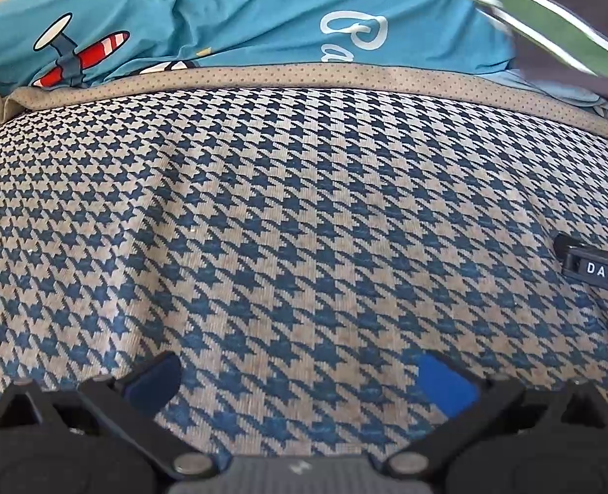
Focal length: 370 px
**How far does the point at <587, 343> lie from the point of view of this shot?
A: 193mm
B: 372mm
C: 1384mm
D: 717mm**
A: 193mm

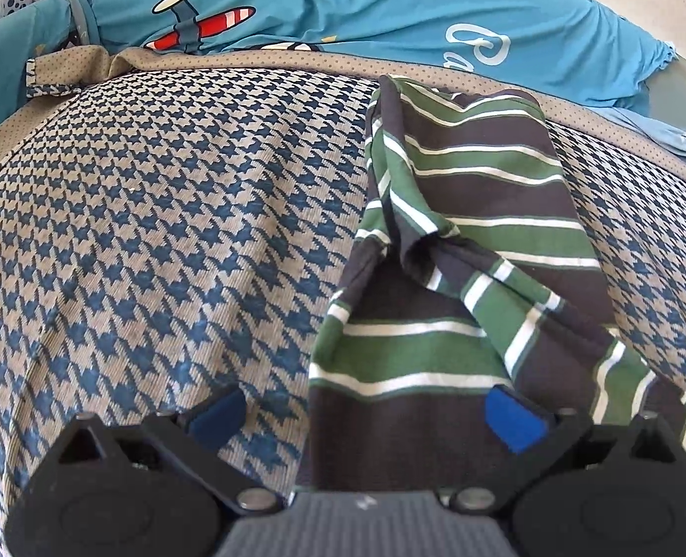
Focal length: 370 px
**How far does the point at <562, 260> lie from the point of view of this shot?
A: 107mm
B: 57mm
C: 200mm
D: 30mm**
C: 200mm

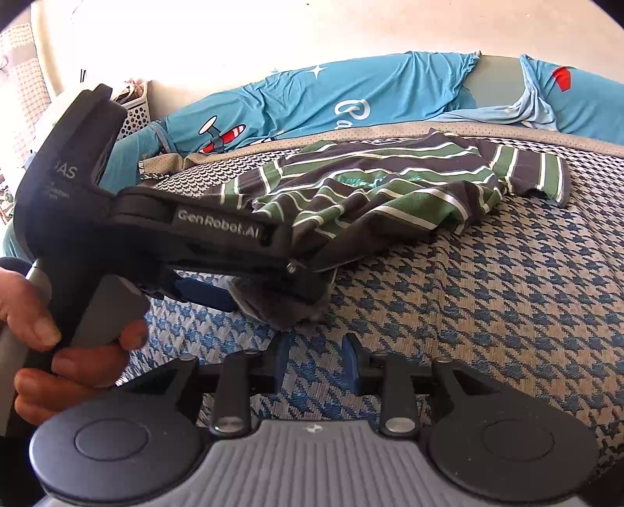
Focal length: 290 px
**How far does the point at <253, 160> lie from the point of view of this shot?
A: 587mm
B: 888mm**
A: 587mm

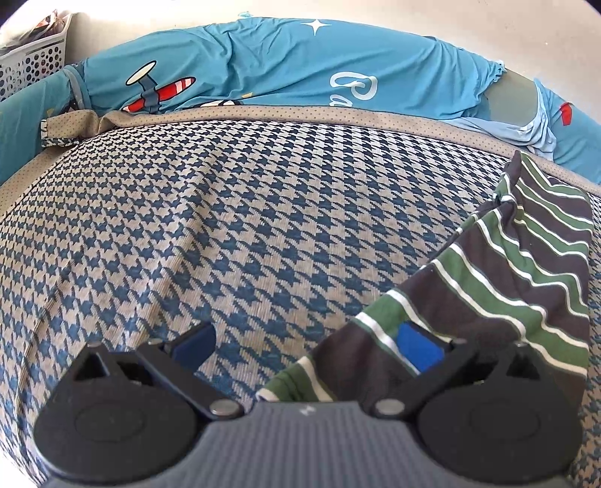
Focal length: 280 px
**How far does the point at <195, 140> lie from the point of view of this shot?
A: 571mm
B: 335mm**
B: 335mm

